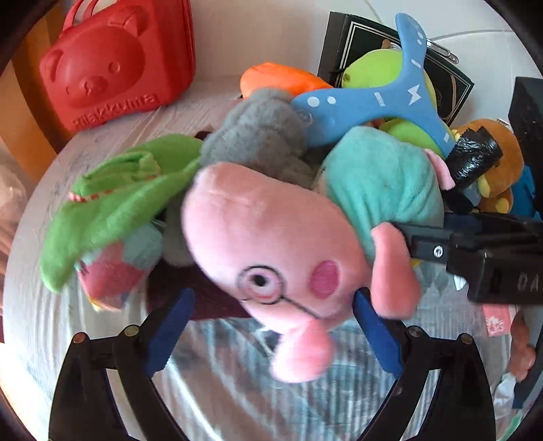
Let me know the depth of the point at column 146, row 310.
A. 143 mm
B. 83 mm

A

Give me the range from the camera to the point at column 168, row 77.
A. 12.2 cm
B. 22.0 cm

B

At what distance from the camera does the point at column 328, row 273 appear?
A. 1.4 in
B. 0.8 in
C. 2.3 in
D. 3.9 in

D

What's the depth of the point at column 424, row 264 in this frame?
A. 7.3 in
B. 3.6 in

A

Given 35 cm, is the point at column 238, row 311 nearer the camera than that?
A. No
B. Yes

B

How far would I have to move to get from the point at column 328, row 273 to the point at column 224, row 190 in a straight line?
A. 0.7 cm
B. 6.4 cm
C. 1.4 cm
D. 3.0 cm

B

